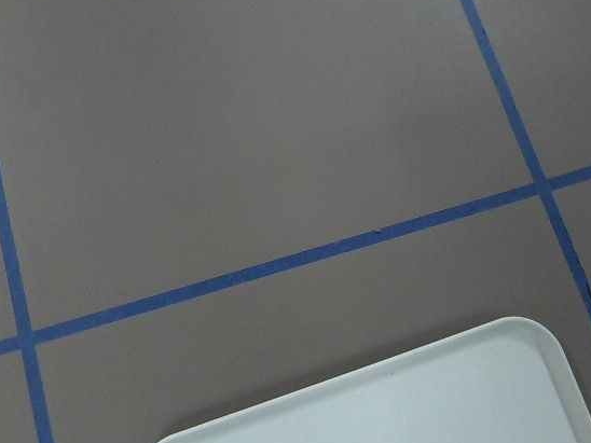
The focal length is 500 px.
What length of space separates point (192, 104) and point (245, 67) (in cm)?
5.2

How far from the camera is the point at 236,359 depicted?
357mm

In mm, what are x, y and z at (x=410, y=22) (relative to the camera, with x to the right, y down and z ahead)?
(94, -164, 416)

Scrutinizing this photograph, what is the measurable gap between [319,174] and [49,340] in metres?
0.232

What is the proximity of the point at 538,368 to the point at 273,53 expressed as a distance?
31.2cm

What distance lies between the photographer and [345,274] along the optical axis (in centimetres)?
37.2

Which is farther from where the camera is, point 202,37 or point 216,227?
point 202,37

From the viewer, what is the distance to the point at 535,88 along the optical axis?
40.6cm

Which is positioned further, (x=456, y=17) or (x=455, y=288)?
(x=456, y=17)

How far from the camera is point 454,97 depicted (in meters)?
0.402

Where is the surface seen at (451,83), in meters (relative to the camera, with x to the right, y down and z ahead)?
(0.125, -0.111, 0.405)

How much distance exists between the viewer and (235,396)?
352 mm

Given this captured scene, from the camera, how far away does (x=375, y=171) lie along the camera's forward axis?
388mm

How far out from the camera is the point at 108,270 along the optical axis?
36.8 cm

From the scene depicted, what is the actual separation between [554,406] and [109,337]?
32.1cm

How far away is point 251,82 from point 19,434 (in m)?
0.308

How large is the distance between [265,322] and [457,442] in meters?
0.158

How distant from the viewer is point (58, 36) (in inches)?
15.99

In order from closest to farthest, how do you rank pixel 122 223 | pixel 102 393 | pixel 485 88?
pixel 102 393, pixel 122 223, pixel 485 88

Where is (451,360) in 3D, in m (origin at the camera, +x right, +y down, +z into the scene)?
(0.112, 0.100, 0.359)

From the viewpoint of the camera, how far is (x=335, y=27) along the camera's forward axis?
0.413 meters

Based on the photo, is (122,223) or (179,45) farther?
(179,45)

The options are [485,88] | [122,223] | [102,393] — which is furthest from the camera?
[485,88]
